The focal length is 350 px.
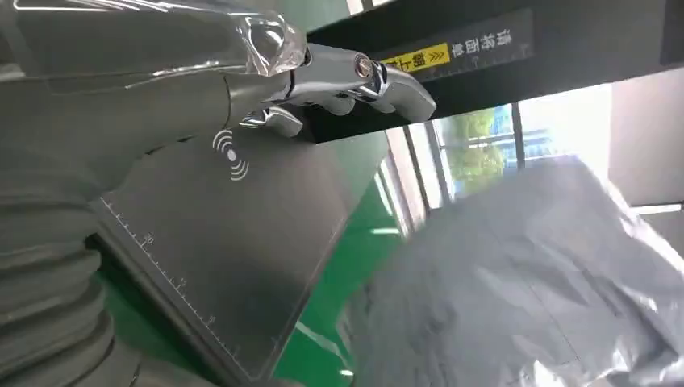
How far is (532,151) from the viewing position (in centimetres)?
143.0

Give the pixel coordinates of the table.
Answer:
(242, 234)

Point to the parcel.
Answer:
[532,282]

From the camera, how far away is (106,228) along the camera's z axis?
0.717ft
